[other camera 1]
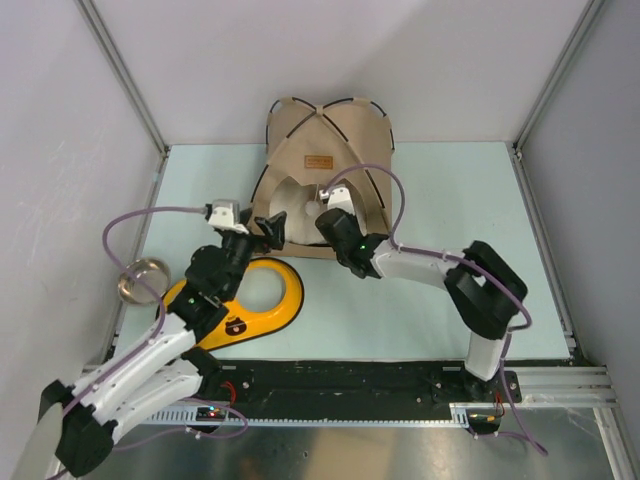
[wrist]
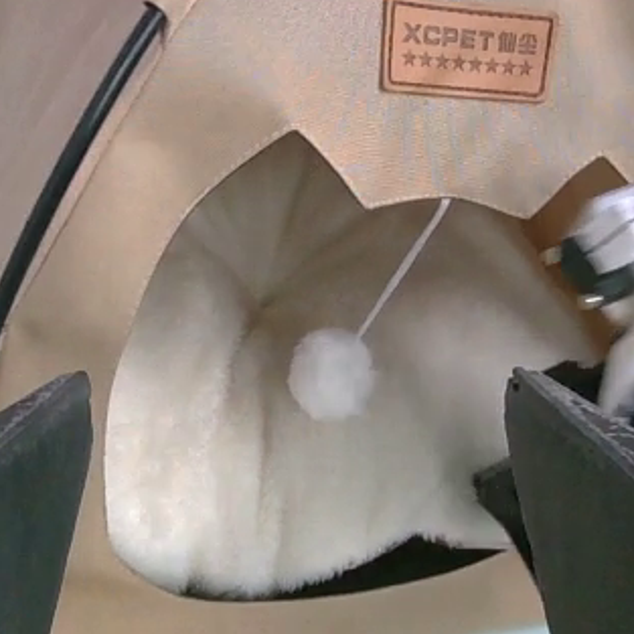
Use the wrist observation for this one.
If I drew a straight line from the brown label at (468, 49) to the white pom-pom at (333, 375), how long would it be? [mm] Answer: 166
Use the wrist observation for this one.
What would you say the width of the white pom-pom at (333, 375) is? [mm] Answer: 42
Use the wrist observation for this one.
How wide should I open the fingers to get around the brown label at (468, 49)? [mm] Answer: 28
